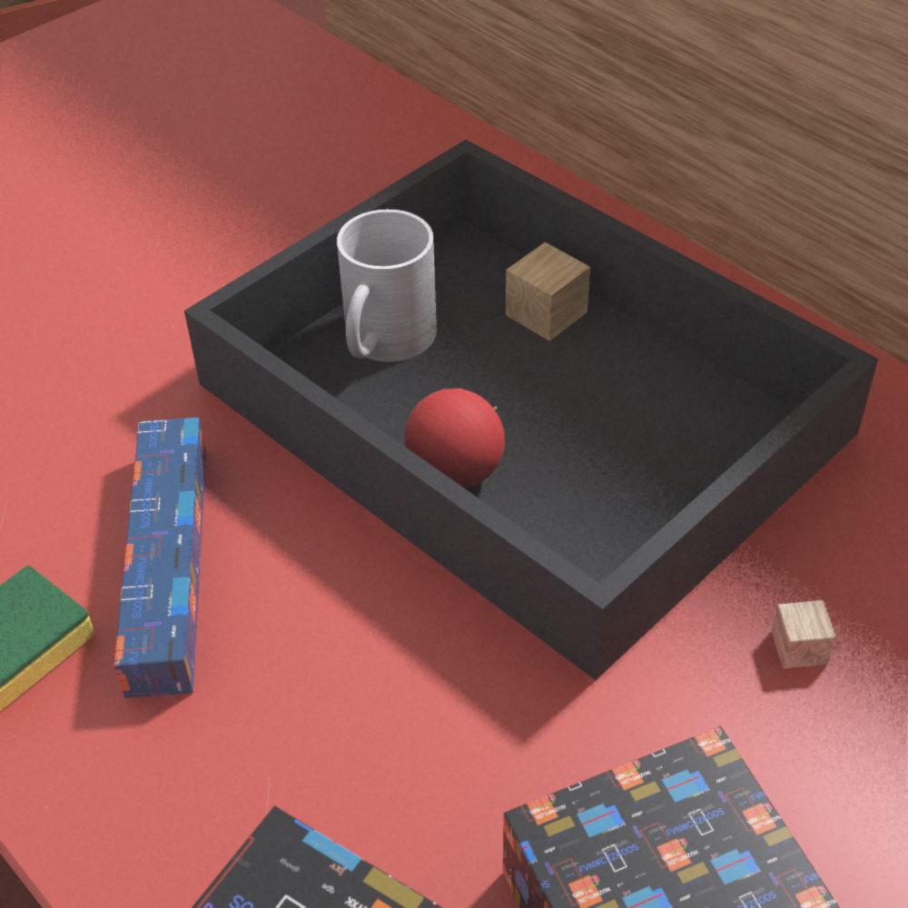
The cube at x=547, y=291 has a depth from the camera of forty-two inches.
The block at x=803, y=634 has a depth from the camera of thirty-four inches.
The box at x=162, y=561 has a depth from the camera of thirty-six inches.
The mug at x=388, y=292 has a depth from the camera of forty-one inches.
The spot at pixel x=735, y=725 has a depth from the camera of thirty-four inches.
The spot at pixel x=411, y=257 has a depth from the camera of forty-three inches.
